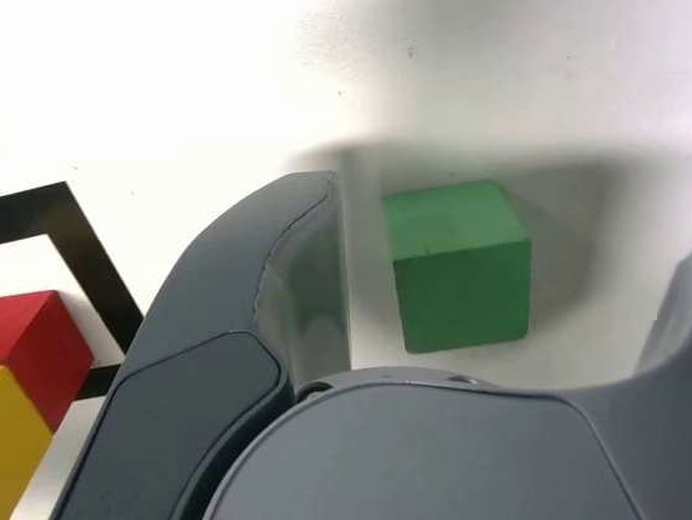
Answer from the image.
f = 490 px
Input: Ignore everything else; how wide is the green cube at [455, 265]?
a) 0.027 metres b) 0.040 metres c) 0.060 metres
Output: b) 0.040 metres
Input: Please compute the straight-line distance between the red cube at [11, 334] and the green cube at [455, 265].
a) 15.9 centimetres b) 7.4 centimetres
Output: a) 15.9 centimetres
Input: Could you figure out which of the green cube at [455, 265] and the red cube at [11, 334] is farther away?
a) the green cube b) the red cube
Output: b) the red cube
